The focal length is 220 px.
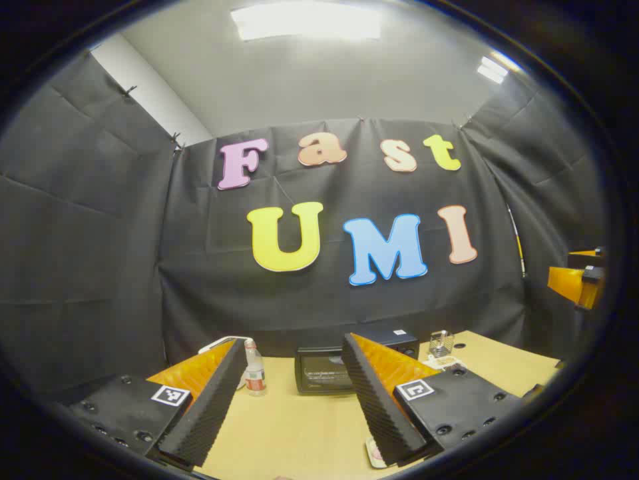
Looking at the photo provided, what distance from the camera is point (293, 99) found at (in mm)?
2151

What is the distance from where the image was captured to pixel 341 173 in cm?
105.7

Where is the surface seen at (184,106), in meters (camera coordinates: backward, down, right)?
(-1.838, -2.037, -1.656)

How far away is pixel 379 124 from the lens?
118.1 cm

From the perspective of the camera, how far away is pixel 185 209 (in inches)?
38.20

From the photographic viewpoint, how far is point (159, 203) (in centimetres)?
89.4

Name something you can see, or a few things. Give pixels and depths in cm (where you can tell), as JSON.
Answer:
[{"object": "wooden table", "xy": [286, 427]}, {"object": "black electric oven", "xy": [326, 371], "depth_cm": 50.6}]

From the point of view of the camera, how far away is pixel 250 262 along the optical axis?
909mm

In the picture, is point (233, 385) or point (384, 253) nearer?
point (233, 385)

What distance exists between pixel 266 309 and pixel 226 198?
677 mm

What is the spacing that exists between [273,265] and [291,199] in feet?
1.219

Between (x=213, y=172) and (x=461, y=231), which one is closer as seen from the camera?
(x=461, y=231)

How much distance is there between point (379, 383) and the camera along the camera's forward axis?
8.0 centimetres

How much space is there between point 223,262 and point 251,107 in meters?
2.519

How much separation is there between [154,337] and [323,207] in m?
1.065

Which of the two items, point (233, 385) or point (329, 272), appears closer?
point (233, 385)

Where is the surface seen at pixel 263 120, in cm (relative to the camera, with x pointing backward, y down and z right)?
(-244.6, -188.8, -69.5)

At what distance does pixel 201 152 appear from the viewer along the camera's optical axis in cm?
114.1
